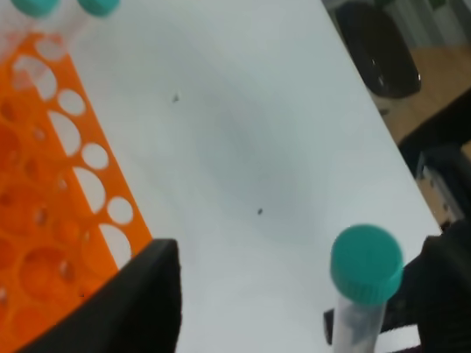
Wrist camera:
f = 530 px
Measured from the fingertips, the rack at pixel (52, 196) is two hundred thirty-four millimetres away.
